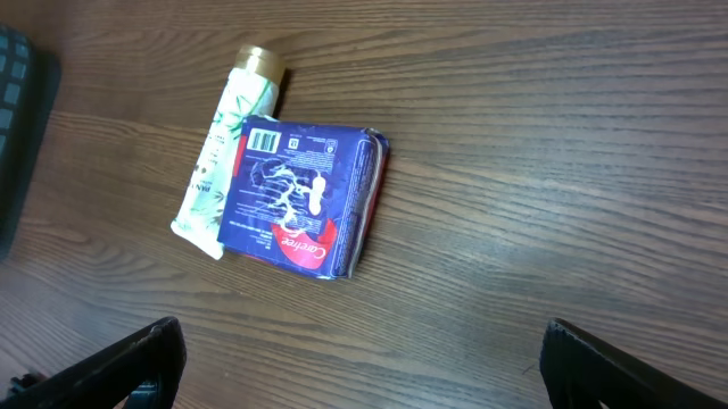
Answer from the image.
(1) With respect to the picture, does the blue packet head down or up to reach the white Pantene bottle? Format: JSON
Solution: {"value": "up"}
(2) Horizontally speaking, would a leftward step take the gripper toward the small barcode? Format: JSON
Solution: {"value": true}
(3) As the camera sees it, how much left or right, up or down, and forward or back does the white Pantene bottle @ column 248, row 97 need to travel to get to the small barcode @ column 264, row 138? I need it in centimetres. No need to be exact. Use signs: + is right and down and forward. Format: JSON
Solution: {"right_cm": 2, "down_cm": 4, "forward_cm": -3}
